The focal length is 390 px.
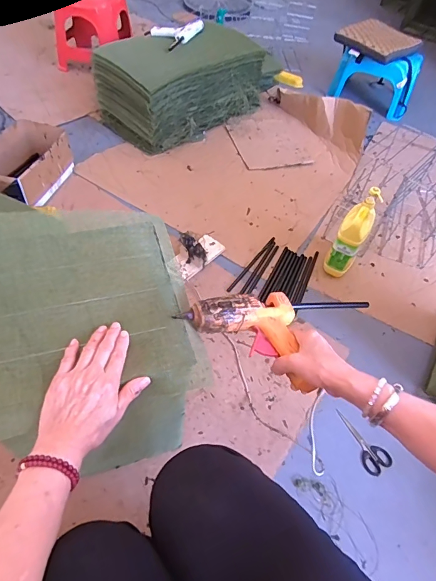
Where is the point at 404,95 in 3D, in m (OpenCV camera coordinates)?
(0.804, -0.839, 1.659)

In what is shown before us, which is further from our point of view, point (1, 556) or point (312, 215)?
point (312, 215)

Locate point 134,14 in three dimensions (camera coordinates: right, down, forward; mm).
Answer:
(-468, -1545, 2161)

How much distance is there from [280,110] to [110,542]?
168.7cm

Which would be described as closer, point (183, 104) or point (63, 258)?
point (63, 258)

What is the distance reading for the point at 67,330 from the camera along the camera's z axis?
1.671 ft

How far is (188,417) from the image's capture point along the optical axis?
864 millimetres

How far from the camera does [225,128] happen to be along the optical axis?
1.562 metres

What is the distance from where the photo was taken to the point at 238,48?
1.476 m

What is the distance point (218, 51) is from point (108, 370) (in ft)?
4.685

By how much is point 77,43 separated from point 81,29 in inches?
2.52

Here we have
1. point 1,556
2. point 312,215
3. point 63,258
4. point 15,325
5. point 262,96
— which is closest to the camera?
point 1,556

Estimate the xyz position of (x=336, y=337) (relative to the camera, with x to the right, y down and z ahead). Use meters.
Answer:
(0.314, 0.126, 1.026)

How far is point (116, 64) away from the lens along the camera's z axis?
1.320 meters

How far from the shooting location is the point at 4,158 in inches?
47.97

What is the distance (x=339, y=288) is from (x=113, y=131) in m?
1.029

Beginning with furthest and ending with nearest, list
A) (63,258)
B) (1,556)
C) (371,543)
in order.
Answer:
(371,543)
(63,258)
(1,556)

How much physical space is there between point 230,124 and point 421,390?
120.8 cm

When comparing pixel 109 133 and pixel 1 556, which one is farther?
pixel 109 133

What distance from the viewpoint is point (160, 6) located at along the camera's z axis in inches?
90.22

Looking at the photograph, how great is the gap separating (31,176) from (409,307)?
115.7cm

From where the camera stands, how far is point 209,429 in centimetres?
85.2

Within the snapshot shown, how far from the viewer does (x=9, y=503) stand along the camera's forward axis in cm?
34.8
